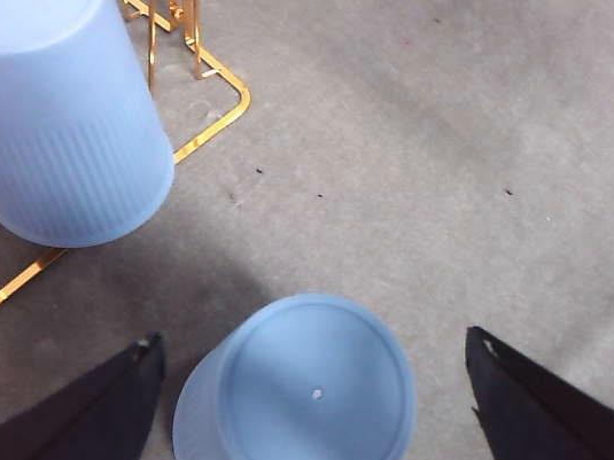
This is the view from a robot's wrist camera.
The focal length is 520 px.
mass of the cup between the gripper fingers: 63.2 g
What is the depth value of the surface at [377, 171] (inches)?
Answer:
The depth is 12.9 inches.
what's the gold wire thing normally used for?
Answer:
holding or drying cups
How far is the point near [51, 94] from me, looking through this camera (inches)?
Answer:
Roughly 6.4 inches from the viewpoint.
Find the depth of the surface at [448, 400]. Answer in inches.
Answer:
It's 10.9 inches away.
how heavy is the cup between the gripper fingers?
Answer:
it has a mass of 63.2 g.
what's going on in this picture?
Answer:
two light blue plastic cups, one on a gold wire rack and one upside down between the dark gripper fingers, are seen over a grey surface.
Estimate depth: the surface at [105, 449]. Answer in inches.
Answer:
About 3.8 inches.
